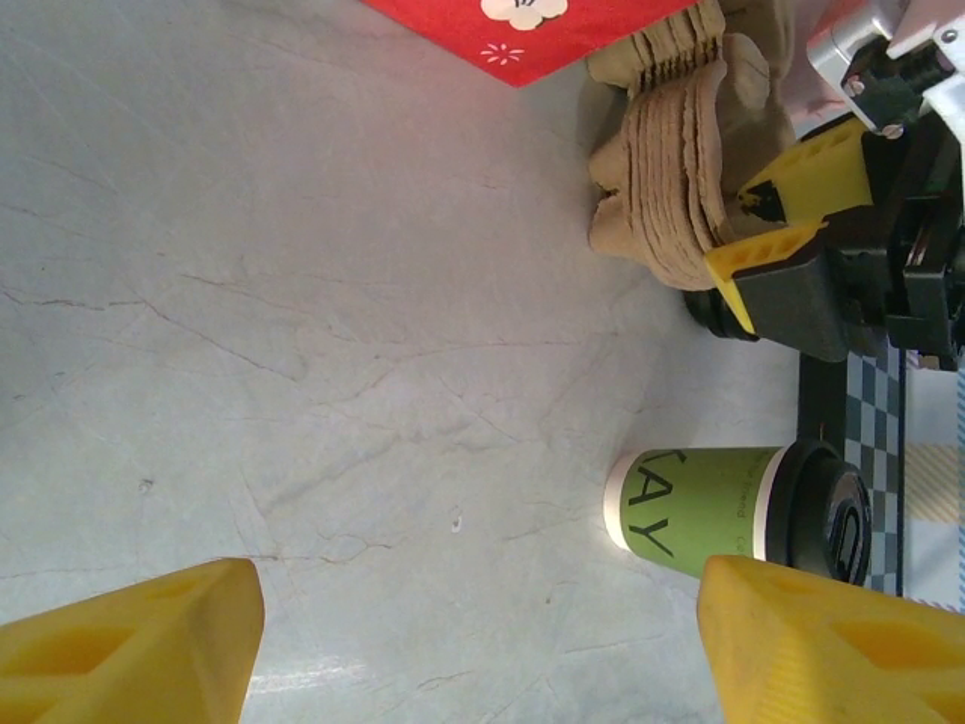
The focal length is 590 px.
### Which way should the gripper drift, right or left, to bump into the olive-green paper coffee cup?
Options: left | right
right

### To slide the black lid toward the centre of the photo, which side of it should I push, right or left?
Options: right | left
right

